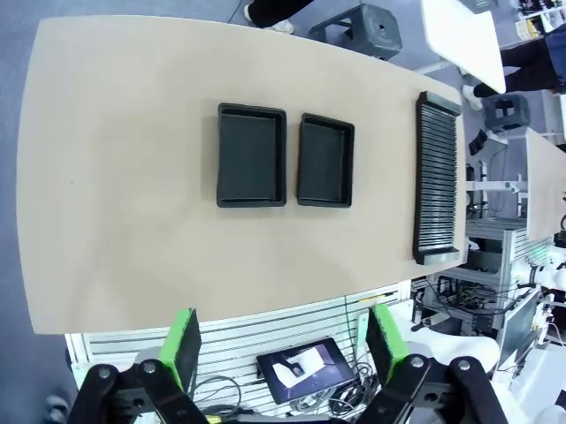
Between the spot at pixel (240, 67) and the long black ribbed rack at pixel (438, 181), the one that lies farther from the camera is the long black ribbed rack at pixel (438, 181).
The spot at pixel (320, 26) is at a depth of 157 centimeters.
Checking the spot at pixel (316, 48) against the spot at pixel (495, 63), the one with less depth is the spot at pixel (316, 48).
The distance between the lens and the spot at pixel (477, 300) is 218 centimeters.
